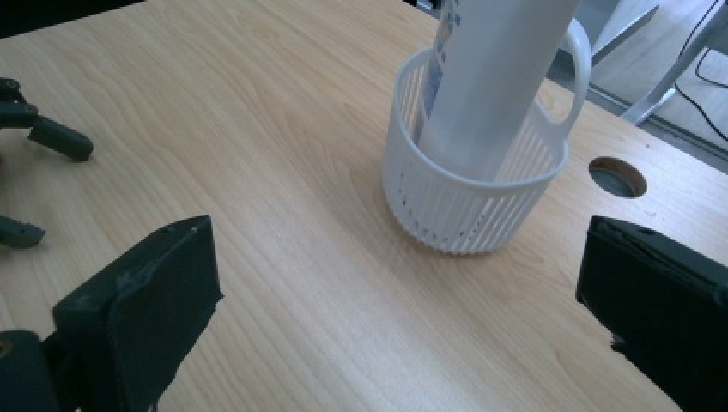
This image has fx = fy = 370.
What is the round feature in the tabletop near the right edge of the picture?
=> A hole in the tabletop
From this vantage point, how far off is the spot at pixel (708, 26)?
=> Roughly 45 in from the viewpoint.
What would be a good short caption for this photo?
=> White container in a slotted basket on a wooden table
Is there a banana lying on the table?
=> No, there is no banana on the table.
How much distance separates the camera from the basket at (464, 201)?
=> The depth is 8 in.
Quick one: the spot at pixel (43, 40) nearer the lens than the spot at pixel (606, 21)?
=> Yes.
